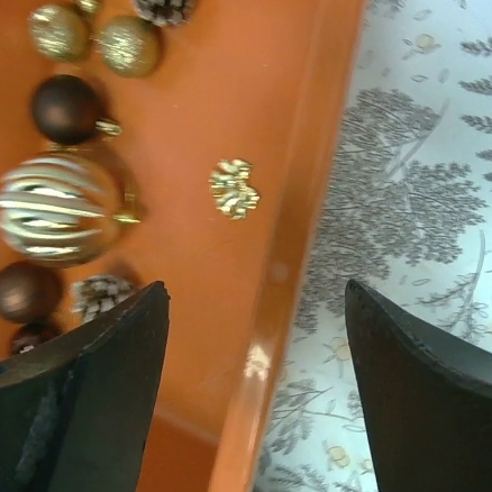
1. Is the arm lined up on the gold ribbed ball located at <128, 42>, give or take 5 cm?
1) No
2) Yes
1
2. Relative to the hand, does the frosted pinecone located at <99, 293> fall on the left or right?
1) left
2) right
1
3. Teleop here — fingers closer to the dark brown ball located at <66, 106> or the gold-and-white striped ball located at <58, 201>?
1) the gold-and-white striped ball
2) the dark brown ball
1
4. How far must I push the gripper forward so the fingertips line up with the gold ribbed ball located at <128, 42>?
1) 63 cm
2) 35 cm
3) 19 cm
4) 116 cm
3
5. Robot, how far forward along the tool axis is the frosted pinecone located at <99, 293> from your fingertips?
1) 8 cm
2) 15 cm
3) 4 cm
1
